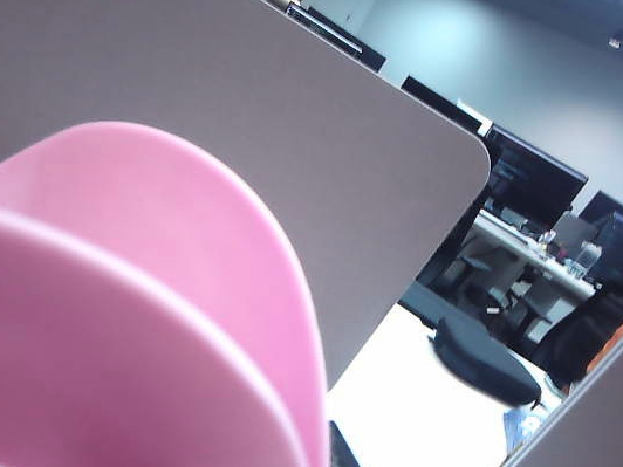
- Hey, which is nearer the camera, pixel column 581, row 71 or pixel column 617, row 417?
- pixel column 617, row 417
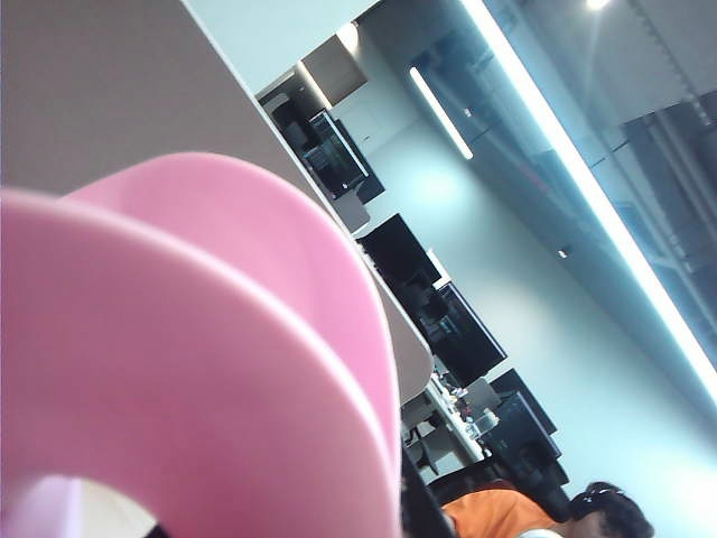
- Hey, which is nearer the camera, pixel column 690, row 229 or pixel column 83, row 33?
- pixel column 83, row 33
